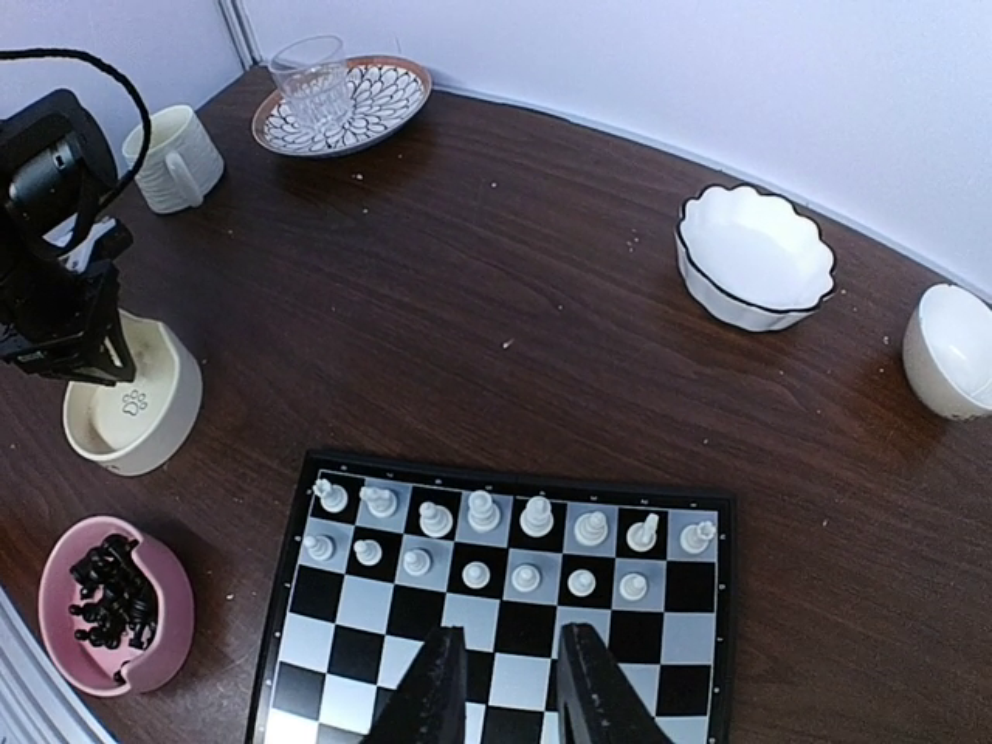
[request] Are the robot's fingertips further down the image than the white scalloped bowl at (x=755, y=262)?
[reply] Yes.
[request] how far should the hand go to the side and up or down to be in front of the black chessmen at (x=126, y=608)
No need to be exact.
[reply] 26 cm left and 17 cm down, then it's aligned.
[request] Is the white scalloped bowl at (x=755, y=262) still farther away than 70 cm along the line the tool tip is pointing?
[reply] No.
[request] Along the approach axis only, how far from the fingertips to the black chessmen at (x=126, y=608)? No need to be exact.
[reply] It's 12 cm.
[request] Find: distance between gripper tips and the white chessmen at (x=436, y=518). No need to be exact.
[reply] It measures 20 cm.
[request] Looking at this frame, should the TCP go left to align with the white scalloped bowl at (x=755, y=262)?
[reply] No.
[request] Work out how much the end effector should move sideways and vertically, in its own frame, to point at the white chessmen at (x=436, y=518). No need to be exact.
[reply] The sideways and vertical offset from the gripper's axis to the white chessmen at (x=436, y=518) is 4 cm left and 11 cm down.
